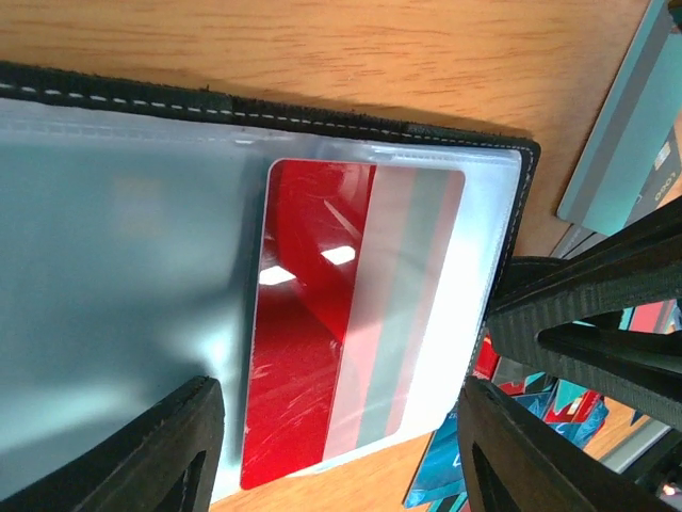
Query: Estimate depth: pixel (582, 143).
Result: About 14.9 cm
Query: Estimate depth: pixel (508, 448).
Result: About 7.3 cm
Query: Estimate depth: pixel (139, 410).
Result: About 9.1 cm
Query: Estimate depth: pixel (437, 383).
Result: About 14.3 cm
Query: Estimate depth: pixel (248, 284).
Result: About 9.3 cm
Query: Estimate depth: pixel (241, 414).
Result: About 10.7 cm
